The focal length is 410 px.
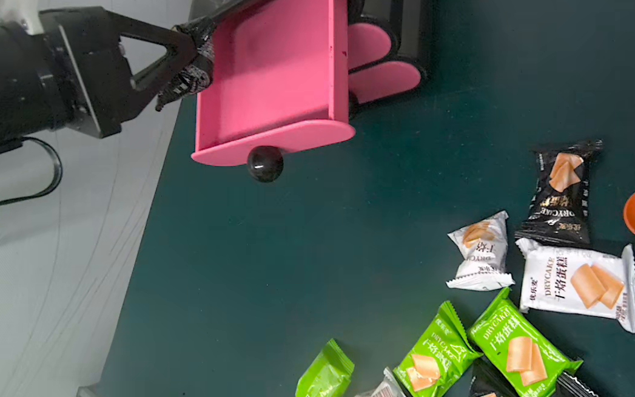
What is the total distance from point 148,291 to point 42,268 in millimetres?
173

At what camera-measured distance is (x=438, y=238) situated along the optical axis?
37.5 cm

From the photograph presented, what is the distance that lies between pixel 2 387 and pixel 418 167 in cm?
71.4

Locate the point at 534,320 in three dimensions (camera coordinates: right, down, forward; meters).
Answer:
(0.174, 0.091, 0.309)

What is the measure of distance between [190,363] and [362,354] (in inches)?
10.69

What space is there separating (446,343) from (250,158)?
233 mm

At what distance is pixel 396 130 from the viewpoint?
44.5cm

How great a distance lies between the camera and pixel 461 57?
16.48 inches

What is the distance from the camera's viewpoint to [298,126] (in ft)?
1.12

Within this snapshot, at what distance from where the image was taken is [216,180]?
2.093ft

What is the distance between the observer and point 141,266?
0.71m

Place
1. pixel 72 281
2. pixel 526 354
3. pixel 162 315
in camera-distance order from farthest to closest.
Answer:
1. pixel 72 281
2. pixel 162 315
3. pixel 526 354

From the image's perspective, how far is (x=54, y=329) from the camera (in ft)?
2.32

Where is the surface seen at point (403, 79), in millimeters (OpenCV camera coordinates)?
(94, -119, 438)

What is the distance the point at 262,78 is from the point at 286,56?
3.2 cm

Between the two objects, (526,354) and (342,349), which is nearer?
(526,354)

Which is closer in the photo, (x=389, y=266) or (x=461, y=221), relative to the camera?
(x=461, y=221)

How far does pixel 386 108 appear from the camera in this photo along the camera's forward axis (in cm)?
46.5

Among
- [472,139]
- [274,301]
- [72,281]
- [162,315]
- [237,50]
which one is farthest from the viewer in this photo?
[72,281]

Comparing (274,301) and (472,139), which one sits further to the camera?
(274,301)

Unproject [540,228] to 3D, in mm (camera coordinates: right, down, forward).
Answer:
(182, 23, 317)

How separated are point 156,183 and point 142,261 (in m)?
0.15

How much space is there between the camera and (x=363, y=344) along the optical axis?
1.285 feet
